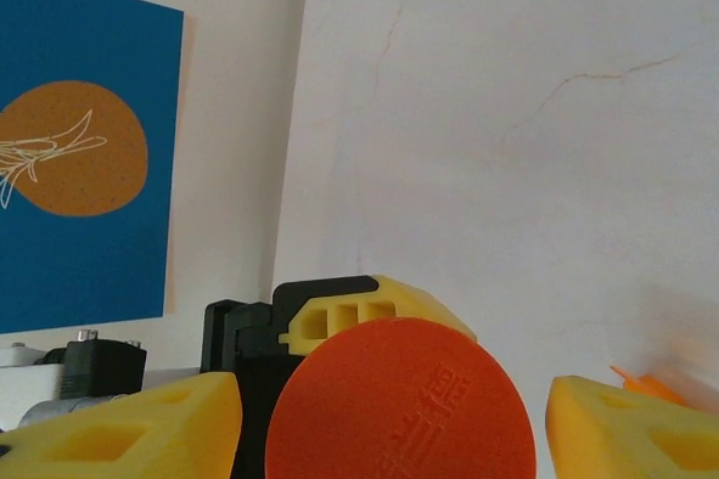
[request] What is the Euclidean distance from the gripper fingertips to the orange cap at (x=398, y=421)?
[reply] My estimate: 0.9 cm.
